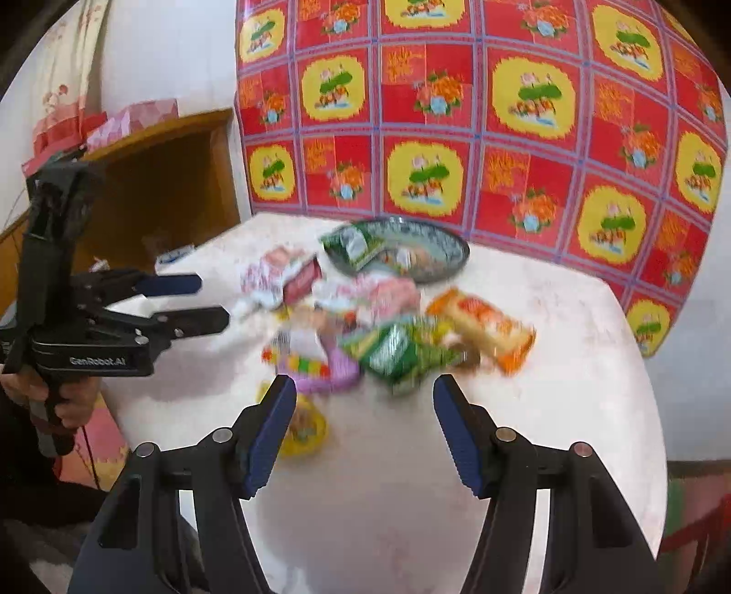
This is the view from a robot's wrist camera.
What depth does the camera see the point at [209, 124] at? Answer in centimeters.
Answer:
I'd say 40.2 centimeters.
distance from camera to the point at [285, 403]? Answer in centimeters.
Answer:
The depth is 10.3 centimeters.
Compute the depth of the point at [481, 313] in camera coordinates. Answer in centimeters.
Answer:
That's 21.5 centimeters.
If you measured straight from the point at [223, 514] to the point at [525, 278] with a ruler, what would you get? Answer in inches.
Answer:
About 13.7 inches.
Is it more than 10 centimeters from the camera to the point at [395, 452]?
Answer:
Yep
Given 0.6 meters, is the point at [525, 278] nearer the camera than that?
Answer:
Yep
